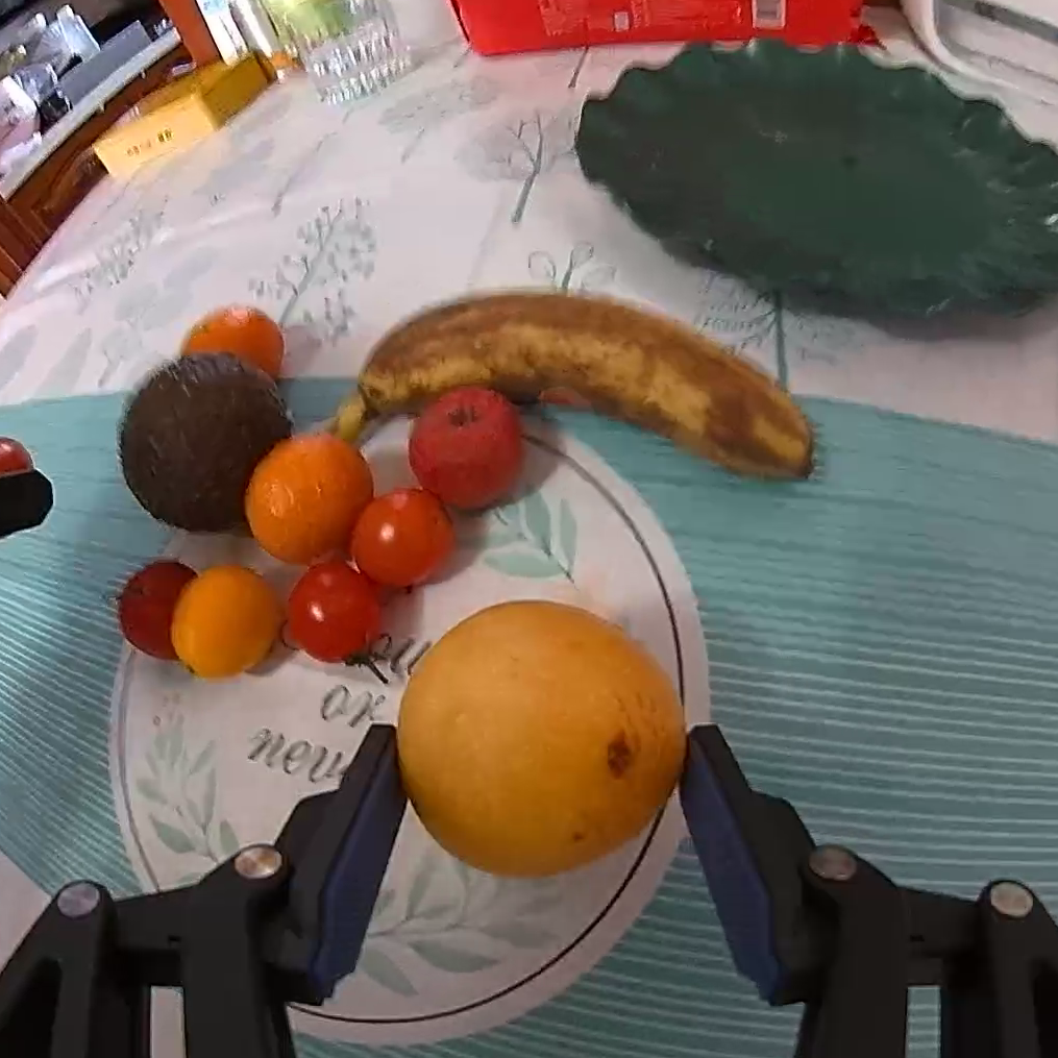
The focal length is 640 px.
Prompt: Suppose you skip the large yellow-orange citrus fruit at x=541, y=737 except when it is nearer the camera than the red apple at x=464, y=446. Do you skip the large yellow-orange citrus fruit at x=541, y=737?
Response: No.

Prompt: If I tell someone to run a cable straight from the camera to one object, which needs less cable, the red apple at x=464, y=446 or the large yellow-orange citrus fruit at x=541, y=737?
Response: The large yellow-orange citrus fruit.

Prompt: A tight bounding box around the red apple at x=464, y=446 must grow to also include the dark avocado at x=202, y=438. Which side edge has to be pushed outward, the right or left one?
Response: Left.

